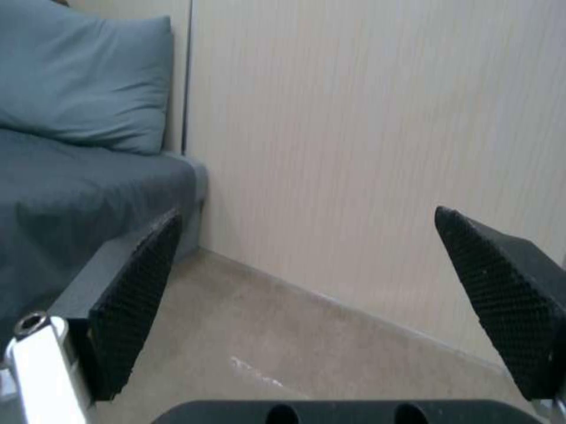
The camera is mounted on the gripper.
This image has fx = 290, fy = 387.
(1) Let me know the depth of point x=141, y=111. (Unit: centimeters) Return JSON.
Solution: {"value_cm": 106.4}
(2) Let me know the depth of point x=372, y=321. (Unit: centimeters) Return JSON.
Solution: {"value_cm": 106.3}
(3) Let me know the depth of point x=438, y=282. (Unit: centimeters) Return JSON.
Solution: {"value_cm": 99.2}
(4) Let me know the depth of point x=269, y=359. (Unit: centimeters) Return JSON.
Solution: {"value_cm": 80.3}
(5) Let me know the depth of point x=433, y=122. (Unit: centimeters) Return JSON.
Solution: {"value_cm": 92.2}
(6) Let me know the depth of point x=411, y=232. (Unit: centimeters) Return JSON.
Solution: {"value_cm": 99.3}
